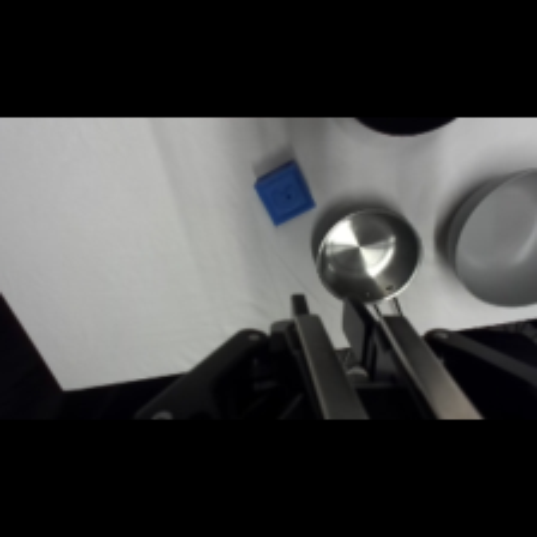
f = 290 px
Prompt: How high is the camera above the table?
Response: 40.3 cm.

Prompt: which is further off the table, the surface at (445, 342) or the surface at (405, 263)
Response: The surface at (445, 342).

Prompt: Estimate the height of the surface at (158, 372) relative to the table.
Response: 0.0 cm.

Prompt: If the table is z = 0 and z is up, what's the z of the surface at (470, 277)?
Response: 2.9 cm.

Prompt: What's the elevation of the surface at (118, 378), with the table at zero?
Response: 0.0 cm.

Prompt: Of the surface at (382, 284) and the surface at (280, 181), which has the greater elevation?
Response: The surface at (280, 181).

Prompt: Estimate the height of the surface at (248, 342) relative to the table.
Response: 31.9 cm.

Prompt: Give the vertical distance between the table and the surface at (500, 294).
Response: 4.8 cm.

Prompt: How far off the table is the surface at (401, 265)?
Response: 1.9 cm.

